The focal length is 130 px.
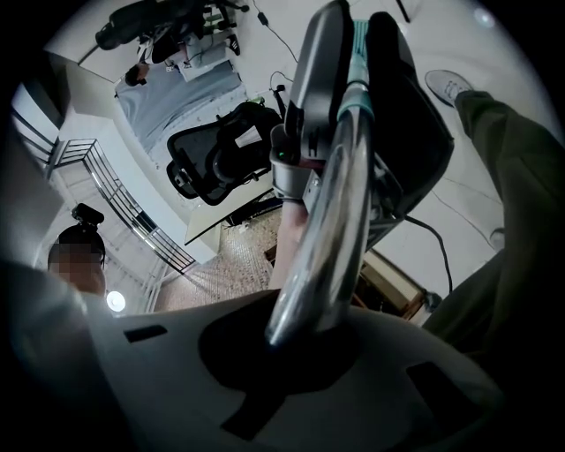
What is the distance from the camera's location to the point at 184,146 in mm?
602
